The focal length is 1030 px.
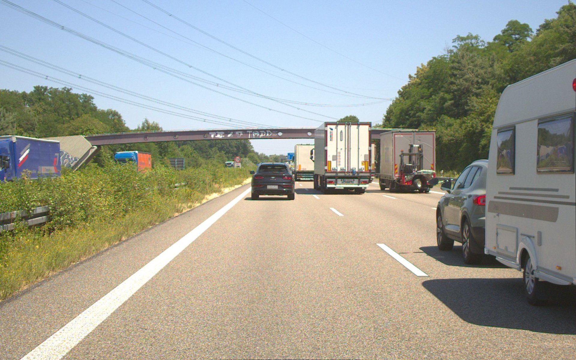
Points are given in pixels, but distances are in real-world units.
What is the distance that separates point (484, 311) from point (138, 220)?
13.5m

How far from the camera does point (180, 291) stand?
1250 cm

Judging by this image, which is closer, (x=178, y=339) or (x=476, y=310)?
(x=178, y=339)

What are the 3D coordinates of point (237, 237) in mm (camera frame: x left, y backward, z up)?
(1032, -21859, -1281)

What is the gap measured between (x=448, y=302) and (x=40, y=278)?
536 cm

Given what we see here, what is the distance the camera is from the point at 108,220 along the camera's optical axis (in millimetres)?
21275

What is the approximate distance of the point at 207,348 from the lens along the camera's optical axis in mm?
8690

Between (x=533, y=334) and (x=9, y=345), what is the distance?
4674mm

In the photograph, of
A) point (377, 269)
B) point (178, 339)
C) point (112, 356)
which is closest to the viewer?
point (112, 356)

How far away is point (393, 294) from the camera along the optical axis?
40.7 feet

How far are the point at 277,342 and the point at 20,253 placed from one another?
19.7 feet

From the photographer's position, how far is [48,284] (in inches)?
517

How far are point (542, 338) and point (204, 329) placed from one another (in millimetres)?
3095

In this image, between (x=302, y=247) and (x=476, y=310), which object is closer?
(x=476, y=310)

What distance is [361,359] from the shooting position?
320 inches

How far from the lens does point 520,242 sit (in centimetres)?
1195

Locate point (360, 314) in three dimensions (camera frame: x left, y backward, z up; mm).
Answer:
(-770, -10601, -1419)

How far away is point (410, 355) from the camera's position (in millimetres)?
8297

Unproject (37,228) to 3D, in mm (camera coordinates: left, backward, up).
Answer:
(4123, -17024, -859)

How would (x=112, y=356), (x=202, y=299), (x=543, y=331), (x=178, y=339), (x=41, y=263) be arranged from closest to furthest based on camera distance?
(x=112, y=356), (x=178, y=339), (x=543, y=331), (x=202, y=299), (x=41, y=263)

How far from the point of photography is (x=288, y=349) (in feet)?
28.4

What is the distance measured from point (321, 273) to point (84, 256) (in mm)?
3917

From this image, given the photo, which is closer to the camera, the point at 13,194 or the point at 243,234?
the point at 13,194
